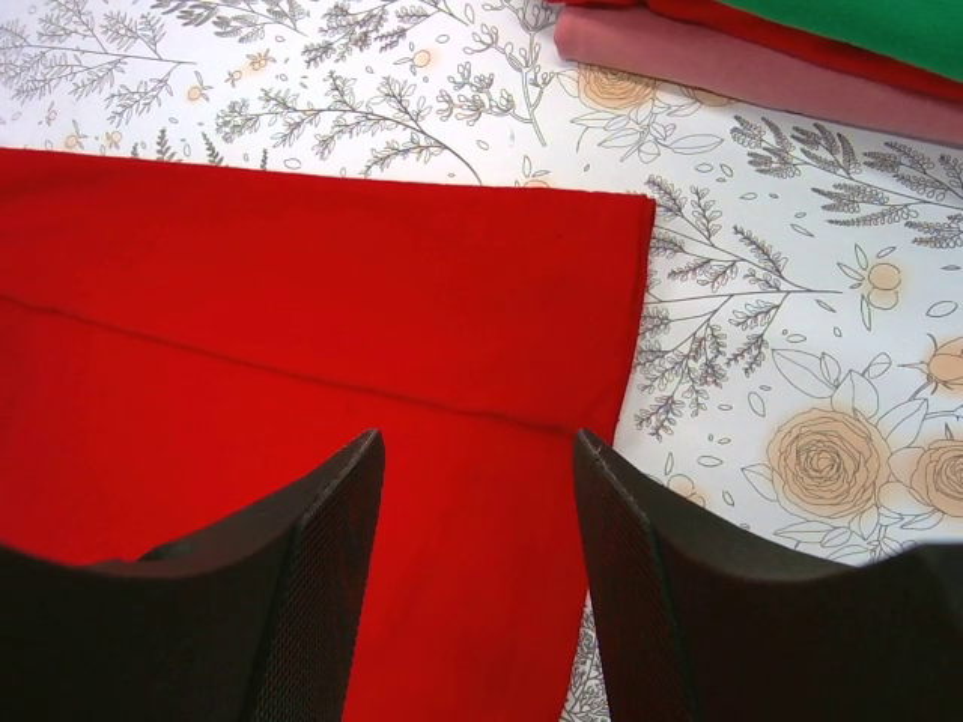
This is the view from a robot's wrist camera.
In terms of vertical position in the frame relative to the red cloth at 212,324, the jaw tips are further down.
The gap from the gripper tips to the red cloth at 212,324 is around 0.20 m.
